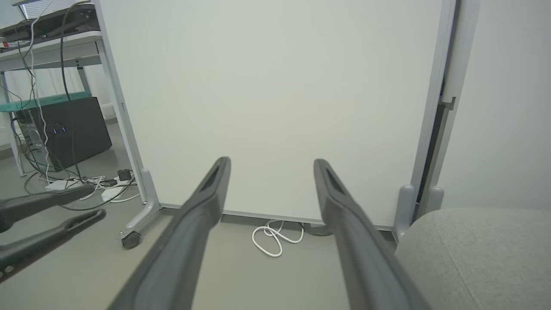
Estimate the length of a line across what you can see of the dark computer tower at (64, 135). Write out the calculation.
Physical span ~ 46.1 cm
Edge pixels: (57, 103), (71, 165)
Span in pixels = sqrt((71 - 57)**2 + (165 - 103)**2) = 64 px
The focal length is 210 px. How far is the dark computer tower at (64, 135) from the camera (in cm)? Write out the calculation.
Depth = focal length * physical span / span in pixels = 210 * 46.1 / 64 = 151.3 cm
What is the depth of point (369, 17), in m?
0.49
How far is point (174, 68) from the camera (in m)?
0.66
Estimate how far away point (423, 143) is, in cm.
58.0
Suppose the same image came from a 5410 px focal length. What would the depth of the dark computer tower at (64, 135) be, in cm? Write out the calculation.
Depth = focal length * physical span / span in pixels = 5410 * 46.1 / 64 = 3896.9 cm
